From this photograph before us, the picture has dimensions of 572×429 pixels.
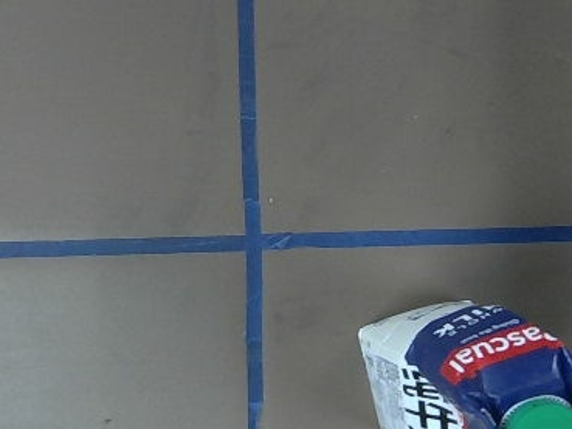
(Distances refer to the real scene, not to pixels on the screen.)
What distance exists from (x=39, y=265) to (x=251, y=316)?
134 mm

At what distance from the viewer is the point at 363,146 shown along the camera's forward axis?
1.491 ft

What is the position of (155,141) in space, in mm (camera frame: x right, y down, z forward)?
(-80, -44, 448)

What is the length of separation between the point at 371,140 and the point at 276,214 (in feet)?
0.246

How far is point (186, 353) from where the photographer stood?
450mm

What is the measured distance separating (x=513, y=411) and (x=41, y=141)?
315 millimetres

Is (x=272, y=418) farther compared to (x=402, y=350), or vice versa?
(x=272, y=418)

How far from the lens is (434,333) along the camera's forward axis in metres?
0.332

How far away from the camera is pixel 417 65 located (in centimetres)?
45.6

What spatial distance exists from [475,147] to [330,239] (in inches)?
4.24

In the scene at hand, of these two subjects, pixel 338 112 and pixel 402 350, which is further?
pixel 338 112

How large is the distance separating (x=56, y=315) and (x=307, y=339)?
0.515ft

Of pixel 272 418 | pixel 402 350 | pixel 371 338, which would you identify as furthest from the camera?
pixel 272 418

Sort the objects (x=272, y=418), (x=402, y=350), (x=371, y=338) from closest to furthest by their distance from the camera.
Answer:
(x=402, y=350) → (x=371, y=338) → (x=272, y=418)

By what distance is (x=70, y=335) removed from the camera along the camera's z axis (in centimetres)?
44.6

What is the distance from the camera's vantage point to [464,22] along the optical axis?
1.499ft

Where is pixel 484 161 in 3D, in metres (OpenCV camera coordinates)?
(0.126, -0.033, 0.459)

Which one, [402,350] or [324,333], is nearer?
[402,350]

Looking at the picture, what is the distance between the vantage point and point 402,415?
0.362m

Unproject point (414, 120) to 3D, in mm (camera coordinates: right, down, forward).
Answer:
(80, -59, 456)

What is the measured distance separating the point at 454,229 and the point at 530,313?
0.245ft

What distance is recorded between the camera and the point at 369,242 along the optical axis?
455mm

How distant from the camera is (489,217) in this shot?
0.459m
